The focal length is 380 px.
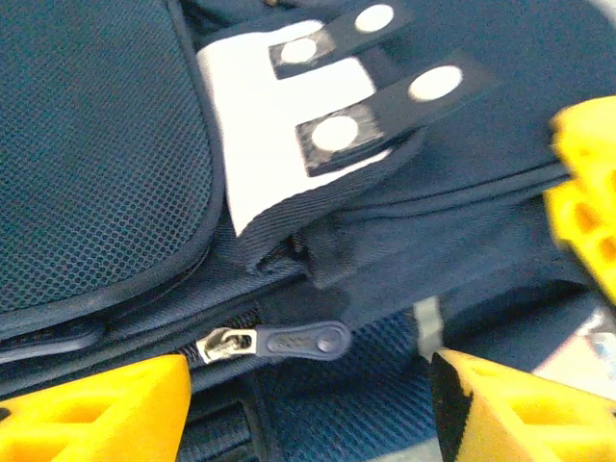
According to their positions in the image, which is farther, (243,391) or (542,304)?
(542,304)

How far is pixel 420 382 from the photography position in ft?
0.49

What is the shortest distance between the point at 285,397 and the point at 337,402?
0.064 feet

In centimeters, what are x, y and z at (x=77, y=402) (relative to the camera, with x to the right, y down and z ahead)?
(-4.5, 3.4, 7.4)

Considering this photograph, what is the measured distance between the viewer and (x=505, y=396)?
0.226ft

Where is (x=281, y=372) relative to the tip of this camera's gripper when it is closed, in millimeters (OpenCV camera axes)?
(-9, 18, 49)

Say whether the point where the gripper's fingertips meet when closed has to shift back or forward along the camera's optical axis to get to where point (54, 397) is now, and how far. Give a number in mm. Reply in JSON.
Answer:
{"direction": "back", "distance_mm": 22}

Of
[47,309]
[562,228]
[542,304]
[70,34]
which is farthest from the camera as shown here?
[542,304]

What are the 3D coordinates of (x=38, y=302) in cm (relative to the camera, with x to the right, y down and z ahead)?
(-7.2, 1.9, 10.3)

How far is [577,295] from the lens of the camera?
0.18 metres

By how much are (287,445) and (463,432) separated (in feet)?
0.26

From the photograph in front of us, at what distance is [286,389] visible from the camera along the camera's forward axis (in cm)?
14.3

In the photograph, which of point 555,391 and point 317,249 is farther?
point 317,249

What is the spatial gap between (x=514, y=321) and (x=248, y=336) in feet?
0.41

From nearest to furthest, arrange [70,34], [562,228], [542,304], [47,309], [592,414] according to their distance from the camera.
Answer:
[592,414]
[47,309]
[562,228]
[70,34]
[542,304]

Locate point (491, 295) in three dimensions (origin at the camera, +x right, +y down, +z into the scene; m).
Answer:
(0.083, 0.028, 0.166)

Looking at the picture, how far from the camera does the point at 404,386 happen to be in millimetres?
147

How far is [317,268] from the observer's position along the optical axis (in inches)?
4.41

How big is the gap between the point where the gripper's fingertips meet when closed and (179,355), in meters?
0.03

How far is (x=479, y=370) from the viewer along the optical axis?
7.9 cm

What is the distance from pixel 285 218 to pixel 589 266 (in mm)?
100

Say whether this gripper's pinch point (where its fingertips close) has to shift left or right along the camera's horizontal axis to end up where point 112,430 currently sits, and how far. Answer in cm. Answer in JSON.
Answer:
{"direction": "left", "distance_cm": 3.3}

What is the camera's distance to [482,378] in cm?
7.4

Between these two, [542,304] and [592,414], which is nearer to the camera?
[592,414]

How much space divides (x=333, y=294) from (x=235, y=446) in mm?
64

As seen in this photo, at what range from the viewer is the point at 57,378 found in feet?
0.38
